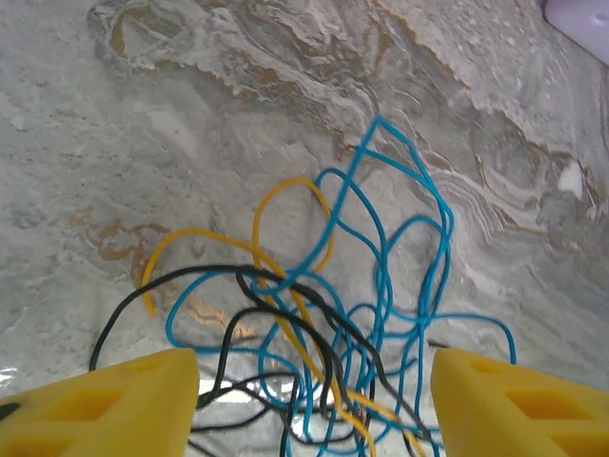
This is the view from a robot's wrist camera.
Looking at the image, does the lilac perforated plastic basket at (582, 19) sit to the right of the end effector? yes
What's the forward offset of the lilac perforated plastic basket from the fingertips along the tool axis? 0.122 m
In this camera frame, is the lilac perforated plastic basket above or below where the gripper is pointing, i.e. should it move up or down? up
